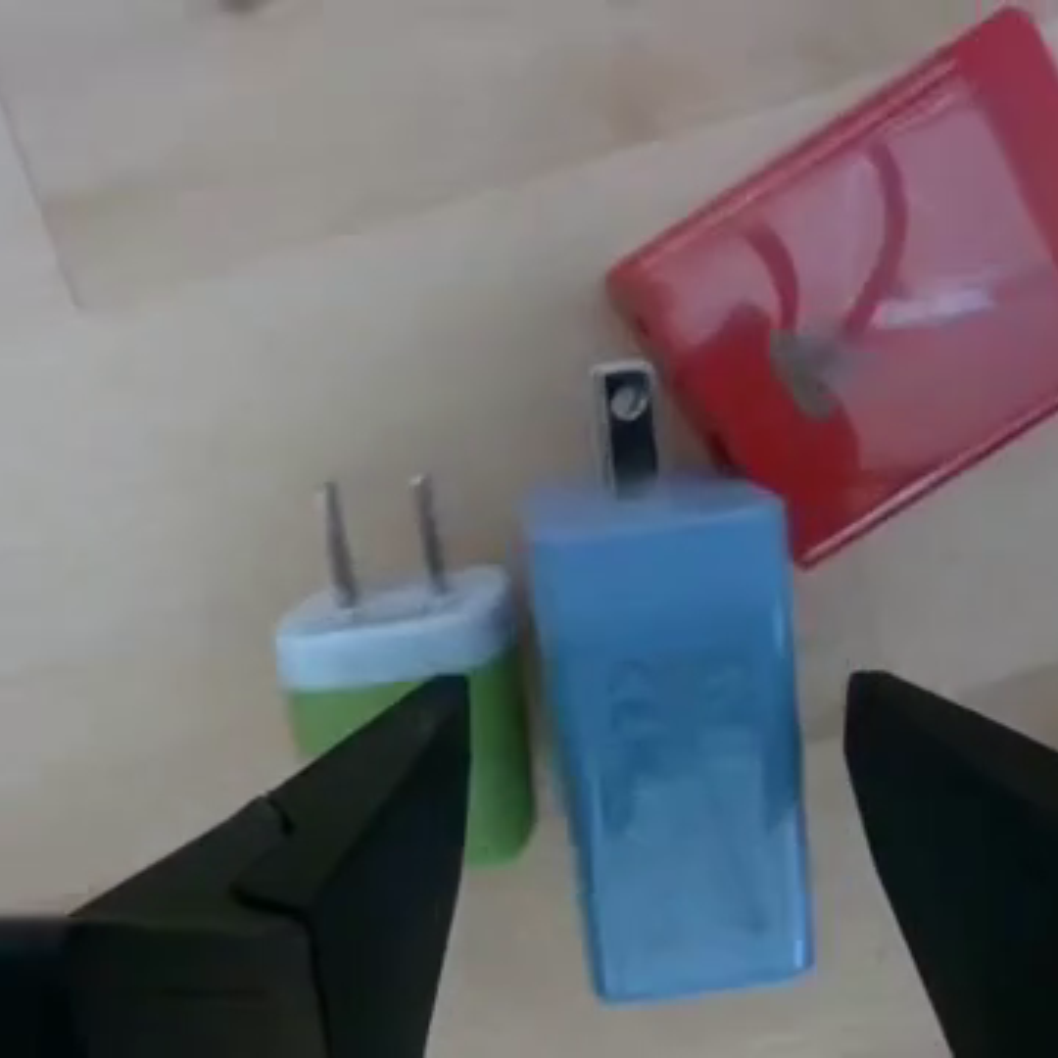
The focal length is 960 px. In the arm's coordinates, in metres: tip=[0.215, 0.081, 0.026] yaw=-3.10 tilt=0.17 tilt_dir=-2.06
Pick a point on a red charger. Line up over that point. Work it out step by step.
Red charger: at (815, 263)
Going straight down, the gripper lands at: (610, 612)
Offset right in the image ≈ 0.018 m
Offset up in the image ≈ 0.049 m
Image right, in the arm's axes = (cos(yaw), sin(yaw)) = (cos(-3.10), sin(-3.10)) = (-0.999, -0.042)
Image up, in the arm's axes = (-sin(yaw), cos(yaw)) = (0.042, -0.999)
Move = offset right · image right + offset up · image up = 0.018 · (-0.999, -0.042) + 0.049 · (0.042, -0.999) = (-0.016, -0.050) m
Goal = tip + move = (0.215, 0.081) + (-0.016, -0.050) = (0.199, 0.031) m
Distance to move = √((-0.016)² + (-0.050)²) = 0.052 m
Lined up already (within 0.02 m)? 0.052 ≥ 0.02, so no
